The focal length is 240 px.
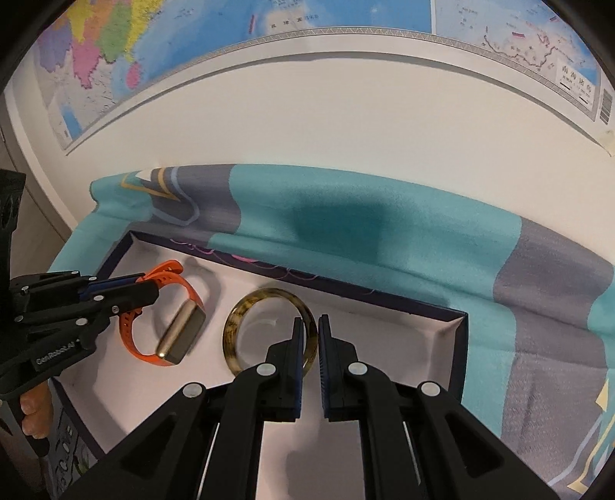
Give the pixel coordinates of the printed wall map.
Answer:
[115, 39]

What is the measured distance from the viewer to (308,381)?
0.126 m

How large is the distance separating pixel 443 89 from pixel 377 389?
16.2cm

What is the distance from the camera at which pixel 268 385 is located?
0.235ft

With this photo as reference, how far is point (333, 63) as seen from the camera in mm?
109

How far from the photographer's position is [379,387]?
0.219 ft

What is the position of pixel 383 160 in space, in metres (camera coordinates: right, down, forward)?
(0.055, -0.078, 0.155)

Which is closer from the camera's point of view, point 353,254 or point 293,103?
point 293,103

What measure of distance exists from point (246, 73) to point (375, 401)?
0.209 metres

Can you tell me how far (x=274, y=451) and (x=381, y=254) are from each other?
165mm

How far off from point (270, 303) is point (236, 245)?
0.065 metres

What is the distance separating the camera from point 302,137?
0.537 feet

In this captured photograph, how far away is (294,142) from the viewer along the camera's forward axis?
170 mm

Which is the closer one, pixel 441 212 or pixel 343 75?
pixel 343 75

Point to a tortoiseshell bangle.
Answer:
(246, 327)

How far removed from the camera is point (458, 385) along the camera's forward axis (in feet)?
0.293

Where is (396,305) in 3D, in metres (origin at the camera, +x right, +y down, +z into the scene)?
(0.050, 0.023, 0.125)

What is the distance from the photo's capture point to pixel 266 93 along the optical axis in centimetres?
14.1

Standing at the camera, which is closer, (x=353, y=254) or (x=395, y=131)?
(x=395, y=131)
